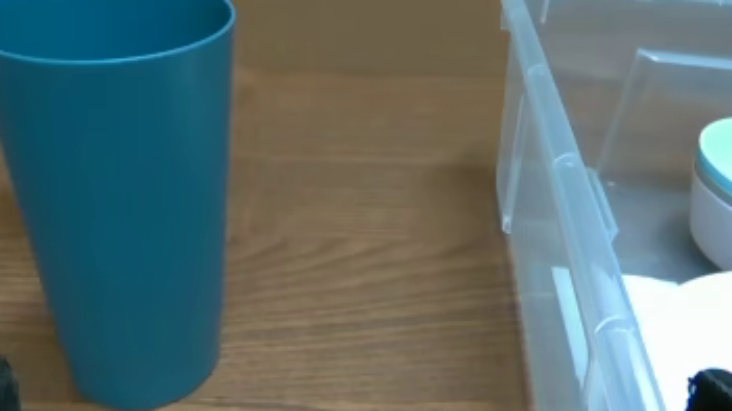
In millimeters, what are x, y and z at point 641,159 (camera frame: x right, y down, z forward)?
(189, -32, 467)

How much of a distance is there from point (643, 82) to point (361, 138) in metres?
0.20

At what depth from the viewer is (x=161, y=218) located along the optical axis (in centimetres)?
23.9

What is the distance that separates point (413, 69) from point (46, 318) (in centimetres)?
39.1

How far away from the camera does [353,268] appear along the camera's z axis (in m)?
0.39

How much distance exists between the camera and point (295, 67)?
0.61 meters

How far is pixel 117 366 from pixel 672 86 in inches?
14.49

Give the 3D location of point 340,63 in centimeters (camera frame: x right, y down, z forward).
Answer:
(-2.3, -13.0, 61.3)

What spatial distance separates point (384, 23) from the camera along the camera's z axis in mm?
593

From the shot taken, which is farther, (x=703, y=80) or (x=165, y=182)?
(x=703, y=80)

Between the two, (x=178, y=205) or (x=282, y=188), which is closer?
(x=178, y=205)

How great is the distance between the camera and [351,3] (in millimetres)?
581

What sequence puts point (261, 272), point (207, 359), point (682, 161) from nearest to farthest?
point (207, 359), point (261, 272), point (682, 161)

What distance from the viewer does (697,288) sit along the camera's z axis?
0.33 meters

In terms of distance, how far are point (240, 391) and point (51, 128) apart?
0.15 meters

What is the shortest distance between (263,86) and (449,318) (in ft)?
0.99

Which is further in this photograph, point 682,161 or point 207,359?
point 682,161

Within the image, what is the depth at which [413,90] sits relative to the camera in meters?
0.59

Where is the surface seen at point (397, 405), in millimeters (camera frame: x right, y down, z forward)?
(14, 89, 311)

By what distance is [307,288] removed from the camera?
0.37 m

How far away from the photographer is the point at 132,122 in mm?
211

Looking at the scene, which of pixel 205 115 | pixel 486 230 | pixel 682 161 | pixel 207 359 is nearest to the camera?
pixel 205 115

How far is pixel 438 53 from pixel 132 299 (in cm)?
42.5
